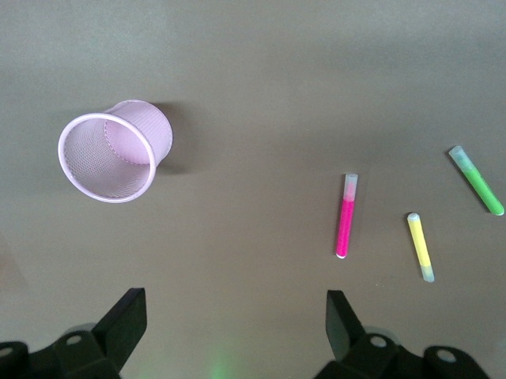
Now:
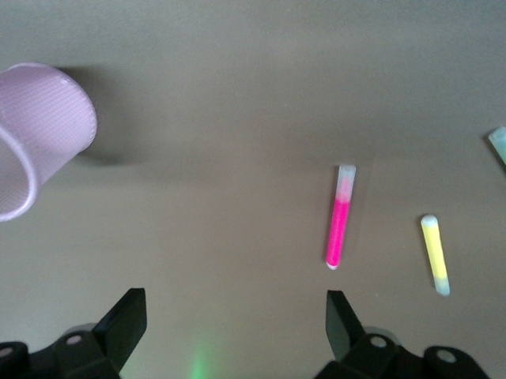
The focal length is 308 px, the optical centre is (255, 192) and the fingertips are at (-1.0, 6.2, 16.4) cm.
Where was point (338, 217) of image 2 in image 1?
[346, 214]
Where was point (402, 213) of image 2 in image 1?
[393, 212]
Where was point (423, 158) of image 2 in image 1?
[405, 168]
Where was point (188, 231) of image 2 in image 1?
[228, 229]
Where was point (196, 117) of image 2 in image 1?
[244, 137]
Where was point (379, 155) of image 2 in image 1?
[373, 166]
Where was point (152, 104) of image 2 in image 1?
[214, 129]
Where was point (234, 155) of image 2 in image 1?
[268, 166]
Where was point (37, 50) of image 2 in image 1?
[140, 91]
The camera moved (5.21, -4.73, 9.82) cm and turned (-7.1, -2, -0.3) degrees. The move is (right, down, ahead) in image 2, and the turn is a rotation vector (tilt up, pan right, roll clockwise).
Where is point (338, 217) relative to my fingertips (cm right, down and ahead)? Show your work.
Match in image 1: (346, 214)
Lens distortion: small
Corrected for the turn = (346, 214) rotated by (7.1, 2, 0.3) degrees = (358, 176)
Shift in y = 176 - 217 = -41 px
Pixels from centre = 176 - 192 = -16 px
Depth = (focal length × move down - pixels from centre × move ahead) / shift = (308 × (-4.73) - (-16) × 9.82) / (-41) = (-1456.84 - (-157.12)) / (-41) = -1299.72 / (-41) = 31.7 cm
Right of the camera ≈ 8.7 cm
Down from the camera ≈ 2.5 cm
Offset = (right, down, depth) - fingertips = (8.7, 2.5, 31.7) - (-1.0, 6.2, 16.4) = (9.7, -3.7, 15.3) cm
If I closed now, would that point be between the fingertips? no
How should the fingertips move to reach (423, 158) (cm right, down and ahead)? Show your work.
Match in image 1: (405, 168)
Lens distortion: small
Corrected for the turn = (405, 168) rotated by (7.1, 2, 0.3) degrees = (422, 129)
Shift in y = 129 - 158 = -29 px
Pixels from centre = 129 - 192 = -63 px
Depth = (focal length × move down - pixels from centre × move ahead) / shift = (308 × (-4.73) - (-63) × 9.82) / (-29) = (-1456.84 - (-618.66)) / (-29) = -838.18 / (-29) = 28.9 cm
Right of the camera ≈ 15.9 cm
Down from the camera ≈ -3.3 cm
Offset = (right, down, depth) - fingertips = (15.9, -3.3, 28.9) - (-1.0, 6.2, 16.4) = (16.9, -9.5, 12.5) cm
If I closed now, would that point be between the fingertips? no
